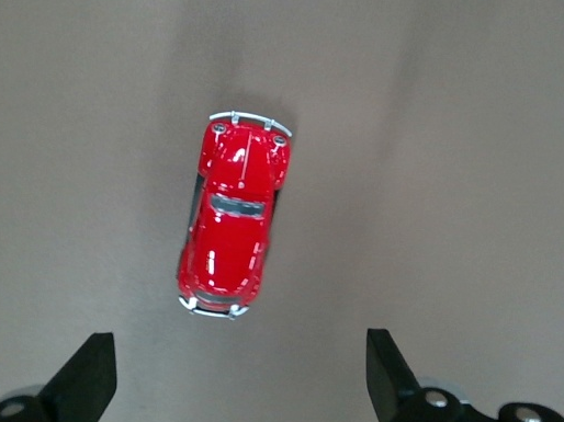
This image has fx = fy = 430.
(1) I need to know whether the toy at column 234, row 229 is less than 30 millimetres from the hand's fingertips.
Solution: No.
